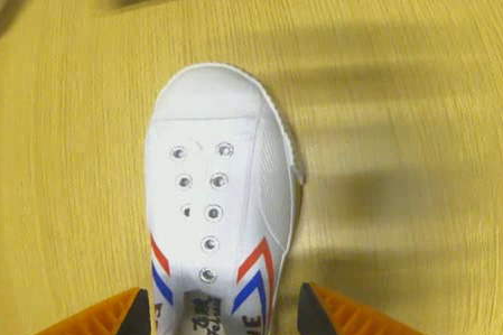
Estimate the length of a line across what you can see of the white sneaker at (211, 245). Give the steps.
True size ~ 7.4 cm
Edges: (151, 248), (289, 243)
Size in the image = sqrt((289 - 151)**2 + (248 - 243)**2) = 138 px
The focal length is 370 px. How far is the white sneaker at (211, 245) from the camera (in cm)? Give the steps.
Depth = focal length * true size / size in the image = 370 * 7.4 / 138 = 19.8 cm
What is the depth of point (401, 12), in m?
0.223
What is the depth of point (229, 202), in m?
0.184
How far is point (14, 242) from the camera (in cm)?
28.1
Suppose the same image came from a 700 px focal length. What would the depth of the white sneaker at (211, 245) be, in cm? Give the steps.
Depth = focal length * true size / size in the image = 700 * 7.4 / 138 = 37.5 cm
